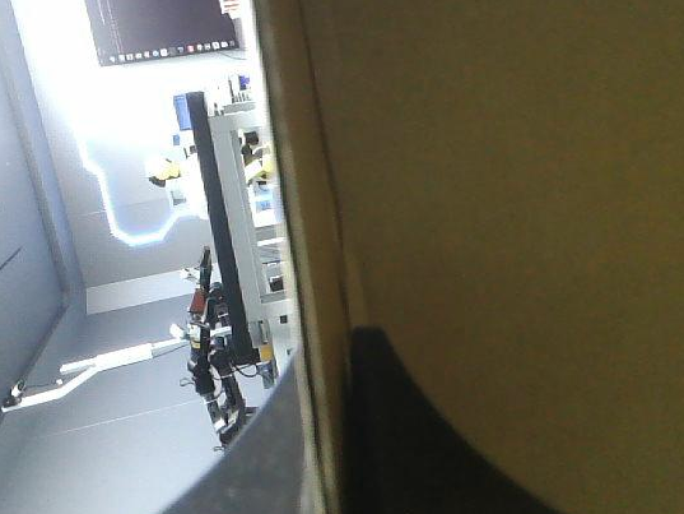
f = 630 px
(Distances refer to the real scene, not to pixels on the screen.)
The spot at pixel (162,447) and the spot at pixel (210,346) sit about 1.99m from each other.
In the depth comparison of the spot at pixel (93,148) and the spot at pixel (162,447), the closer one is the spot at pixel (162,447).
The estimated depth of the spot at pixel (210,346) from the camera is 2.13m.
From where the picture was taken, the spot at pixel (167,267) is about 5.05m away.
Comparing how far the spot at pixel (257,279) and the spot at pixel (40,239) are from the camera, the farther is the spot at pixel (40,239).
